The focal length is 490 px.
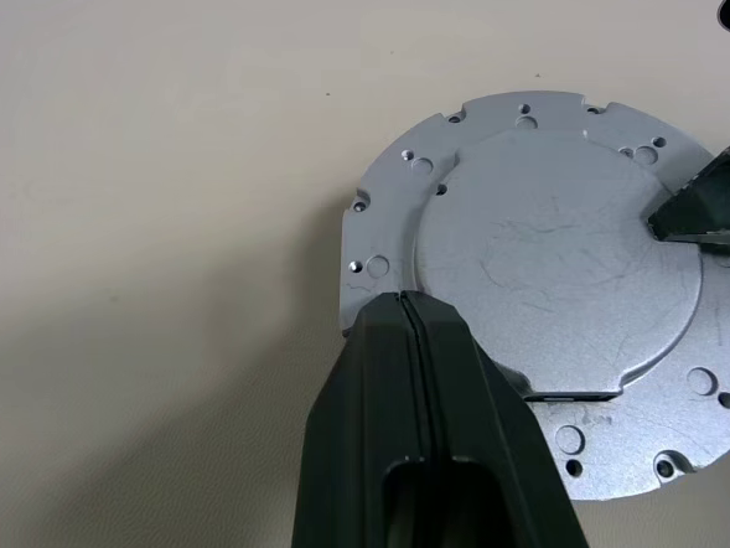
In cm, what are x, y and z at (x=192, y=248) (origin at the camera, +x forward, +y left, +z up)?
(14.7, 5.2, 0.8)

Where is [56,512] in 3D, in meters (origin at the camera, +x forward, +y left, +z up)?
(0.099, 0.063, -0.049)

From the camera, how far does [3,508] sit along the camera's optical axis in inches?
3.85

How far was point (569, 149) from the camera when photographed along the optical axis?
0.369 feet

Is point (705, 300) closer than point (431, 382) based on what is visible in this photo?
No

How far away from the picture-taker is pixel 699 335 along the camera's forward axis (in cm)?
9.4

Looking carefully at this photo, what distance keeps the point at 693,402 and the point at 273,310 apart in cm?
10.0

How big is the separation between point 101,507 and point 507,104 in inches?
5.17

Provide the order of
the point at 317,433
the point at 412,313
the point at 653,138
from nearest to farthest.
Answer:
the point at 317,433, the point at 412,313, the point at 653,138

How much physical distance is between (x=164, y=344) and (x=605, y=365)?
4.06 inches

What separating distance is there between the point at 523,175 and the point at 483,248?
2.2 centimetres

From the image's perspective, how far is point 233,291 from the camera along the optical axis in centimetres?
14.0

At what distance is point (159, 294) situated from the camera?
5.32 inches

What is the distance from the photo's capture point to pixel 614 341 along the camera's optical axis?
3.58 inches

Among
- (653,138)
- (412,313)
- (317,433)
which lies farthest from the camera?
(653,138)

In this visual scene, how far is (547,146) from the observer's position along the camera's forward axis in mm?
113

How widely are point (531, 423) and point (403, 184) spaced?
0.068 meters

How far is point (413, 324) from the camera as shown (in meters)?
0.077

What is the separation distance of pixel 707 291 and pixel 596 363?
0.102 feet

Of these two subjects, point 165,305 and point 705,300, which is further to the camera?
point 165,305

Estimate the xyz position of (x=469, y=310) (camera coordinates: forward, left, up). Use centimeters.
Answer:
(9.5, -2.0, -0.7)

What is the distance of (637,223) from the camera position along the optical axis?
4.05 inches
